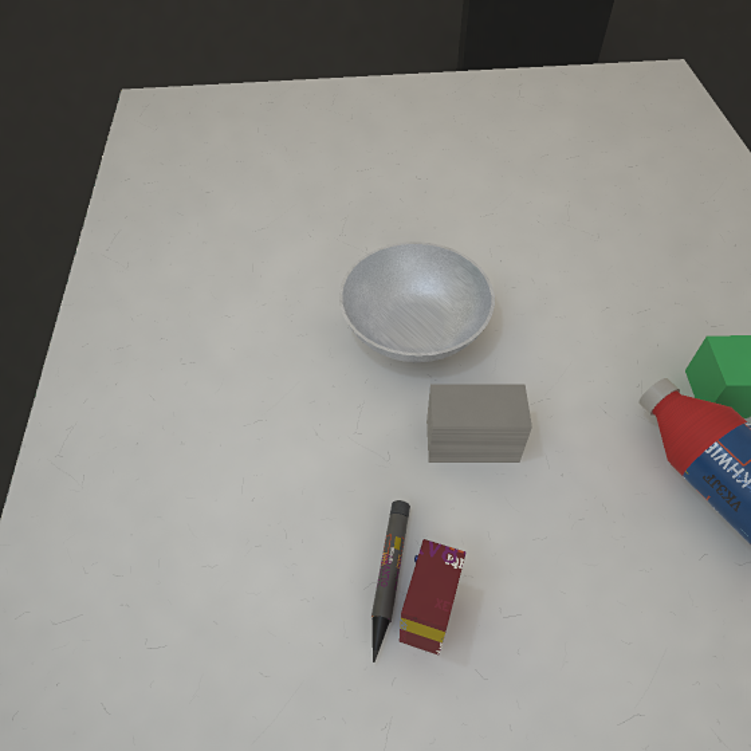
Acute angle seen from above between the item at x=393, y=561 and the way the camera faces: 11 deg
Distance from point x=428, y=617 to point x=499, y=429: 156 millimeters
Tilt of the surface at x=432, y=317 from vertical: 90 deg
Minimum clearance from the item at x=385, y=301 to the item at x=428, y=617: 169 millimeters
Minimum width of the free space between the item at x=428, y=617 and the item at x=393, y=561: 9 millimeters
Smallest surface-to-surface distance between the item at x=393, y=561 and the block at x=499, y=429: 45 millimeters
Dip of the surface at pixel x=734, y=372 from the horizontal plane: 0 deg
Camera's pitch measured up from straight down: 36 deg
